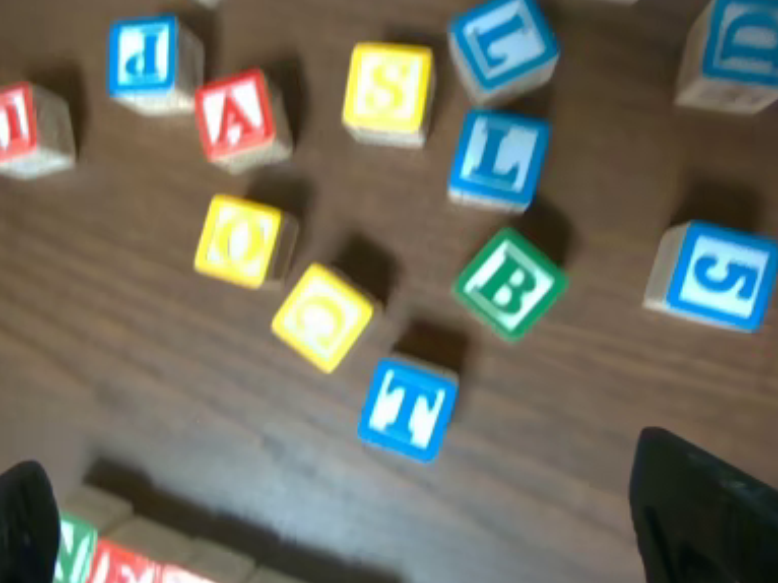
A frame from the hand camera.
### Sweeping your eyes right to left across the picture, which one do you see second, the blue-rimmed cube at pixel (x=746, y=45) or the blue-bordered cube at pixel (x=502, y=37)?
the blue-bordered cube

### Reading the scene right to left like a line of text, which comes first, the blue-bordered cube at pixel (x=502, y=37) or the blue-rimmed cube at pixel (x=746, y=45)?
the blue-rimmed cube

